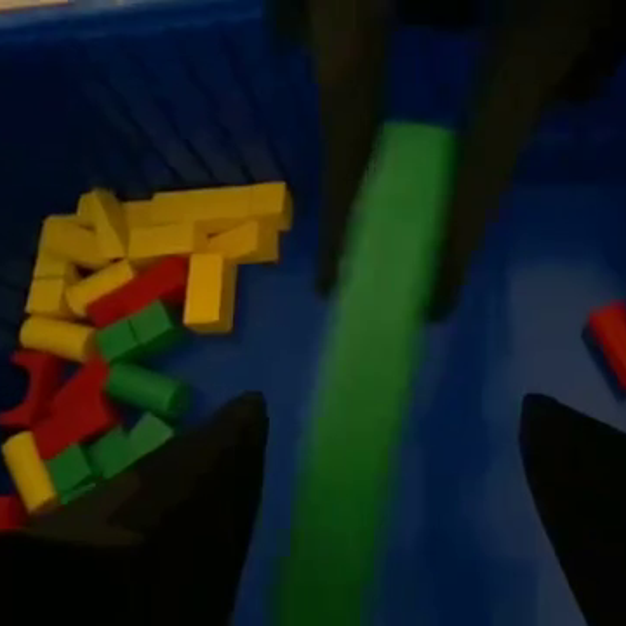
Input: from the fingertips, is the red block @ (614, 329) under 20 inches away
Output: Yes
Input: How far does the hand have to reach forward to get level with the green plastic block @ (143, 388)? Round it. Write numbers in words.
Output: Twelve inches
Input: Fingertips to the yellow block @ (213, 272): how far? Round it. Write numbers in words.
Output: Fifteen inches
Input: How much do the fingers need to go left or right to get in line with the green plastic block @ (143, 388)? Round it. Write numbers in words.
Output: Left seven inches
